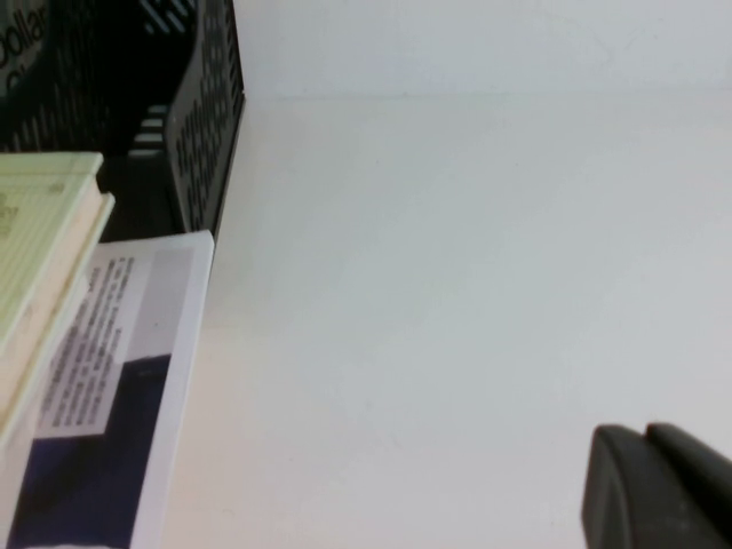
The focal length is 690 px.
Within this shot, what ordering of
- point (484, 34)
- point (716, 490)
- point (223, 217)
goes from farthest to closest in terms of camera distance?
point (484, 34) → point (223, 217) → point (716, 490)

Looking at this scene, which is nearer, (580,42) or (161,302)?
(161,302)

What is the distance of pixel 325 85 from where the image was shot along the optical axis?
572 millimetres

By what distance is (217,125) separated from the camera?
451 mm

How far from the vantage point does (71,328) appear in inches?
11.93

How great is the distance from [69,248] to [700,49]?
0.520 metres

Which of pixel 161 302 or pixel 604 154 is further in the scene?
pixel 604 154

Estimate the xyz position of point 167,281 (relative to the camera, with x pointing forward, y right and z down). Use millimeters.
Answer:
(325, -92, -4)

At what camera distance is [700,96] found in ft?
1.879

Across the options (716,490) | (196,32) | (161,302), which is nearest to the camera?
(716,490)

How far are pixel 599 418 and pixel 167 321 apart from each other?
0.201m

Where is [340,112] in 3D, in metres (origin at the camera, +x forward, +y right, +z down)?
(0.557, -0.019, -0.142)

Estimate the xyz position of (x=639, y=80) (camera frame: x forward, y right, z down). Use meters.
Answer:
(0.579, 0.228, -0.173)

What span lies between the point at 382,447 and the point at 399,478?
1.8 centimetres

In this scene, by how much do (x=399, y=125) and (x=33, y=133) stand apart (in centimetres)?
26.8

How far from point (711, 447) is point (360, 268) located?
0.202 meters

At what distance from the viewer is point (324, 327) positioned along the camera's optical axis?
1.213 ft

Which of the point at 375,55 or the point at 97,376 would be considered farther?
the point at 375,55

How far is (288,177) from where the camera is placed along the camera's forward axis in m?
0.484

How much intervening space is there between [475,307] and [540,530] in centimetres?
13.3

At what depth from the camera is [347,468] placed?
0.303 metres

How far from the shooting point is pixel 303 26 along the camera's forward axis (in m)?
0.540

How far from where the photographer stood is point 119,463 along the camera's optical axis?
250 millimetres
